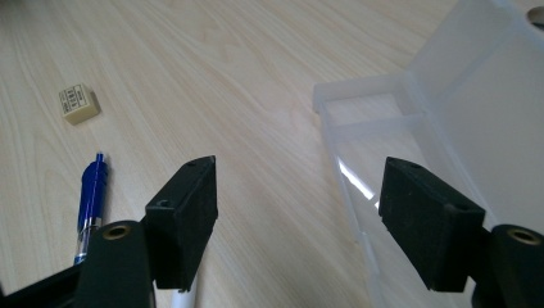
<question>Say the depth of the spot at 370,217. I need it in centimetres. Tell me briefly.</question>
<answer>Maybe 18.1 cm.</answer>
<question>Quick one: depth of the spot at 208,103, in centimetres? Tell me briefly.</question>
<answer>23.8 cm.</answer>
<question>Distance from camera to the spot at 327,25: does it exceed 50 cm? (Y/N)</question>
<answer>N.</answer>
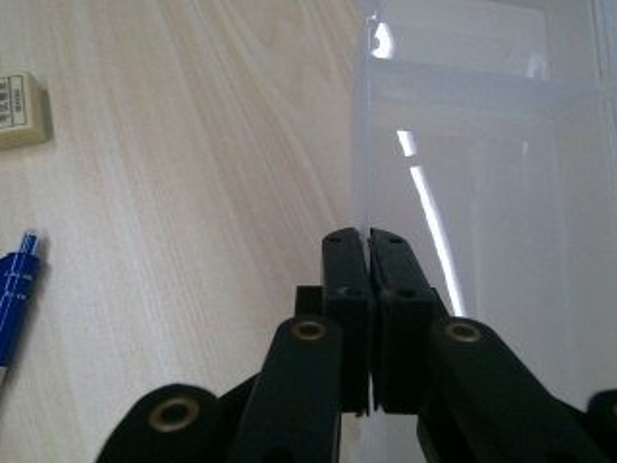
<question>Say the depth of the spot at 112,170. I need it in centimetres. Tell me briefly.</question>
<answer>Maybe 19.5 cm.</answer>
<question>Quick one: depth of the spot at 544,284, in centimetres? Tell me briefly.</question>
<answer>19.8 cm.</answer>
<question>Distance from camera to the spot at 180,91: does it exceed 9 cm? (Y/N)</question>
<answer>Y.</answer>
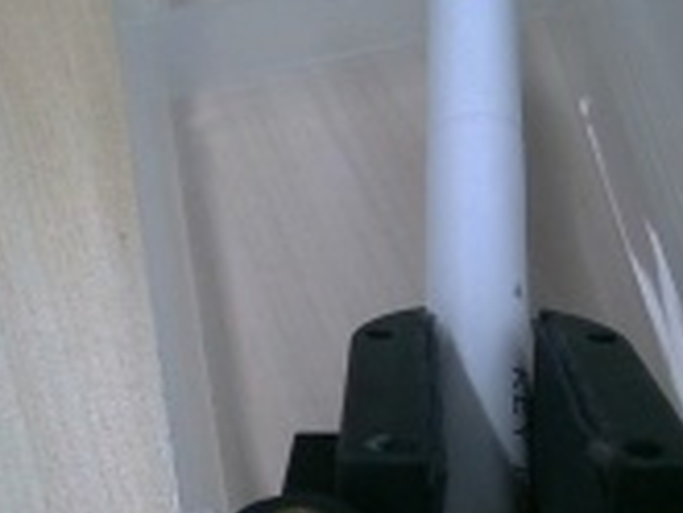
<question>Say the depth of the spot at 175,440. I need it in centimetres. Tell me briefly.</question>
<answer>Maybe 13.5 cm.</answer>
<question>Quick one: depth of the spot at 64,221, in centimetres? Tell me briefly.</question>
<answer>15.0 cm.</answer>
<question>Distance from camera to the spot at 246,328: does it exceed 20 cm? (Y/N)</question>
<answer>N.</answer>
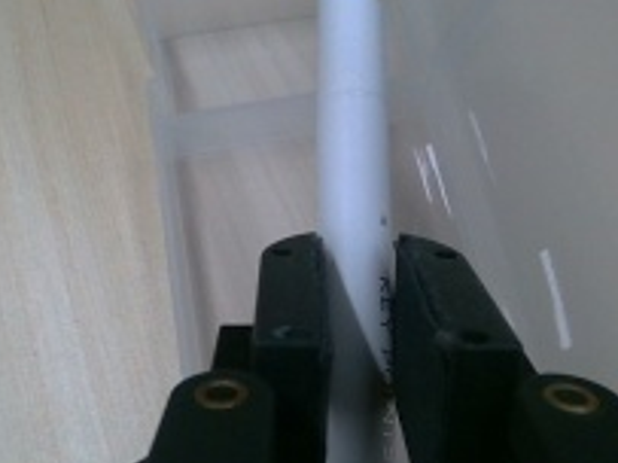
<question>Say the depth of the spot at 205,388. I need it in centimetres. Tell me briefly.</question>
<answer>Maybe 6.6 cm.</answer>
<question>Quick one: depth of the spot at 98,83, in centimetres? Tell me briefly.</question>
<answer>19.4 cm.</answer>
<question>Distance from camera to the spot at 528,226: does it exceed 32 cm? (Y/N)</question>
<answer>N.</answer>
